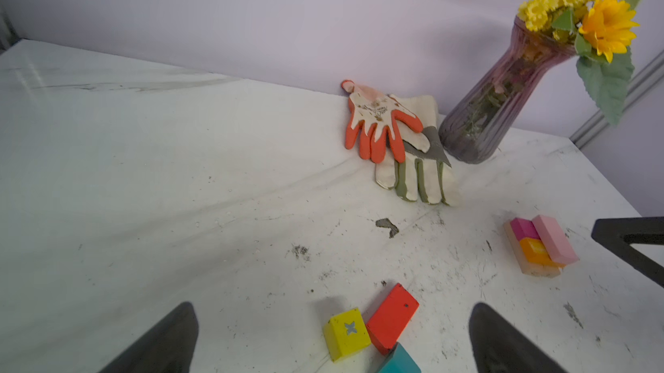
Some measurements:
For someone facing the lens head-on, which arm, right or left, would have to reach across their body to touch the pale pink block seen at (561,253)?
Right
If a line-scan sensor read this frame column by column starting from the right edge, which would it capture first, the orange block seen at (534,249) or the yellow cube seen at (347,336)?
The orange block
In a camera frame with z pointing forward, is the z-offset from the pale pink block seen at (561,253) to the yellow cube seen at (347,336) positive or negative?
Negative
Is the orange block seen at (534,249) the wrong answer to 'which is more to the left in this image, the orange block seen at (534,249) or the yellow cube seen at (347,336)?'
Yes
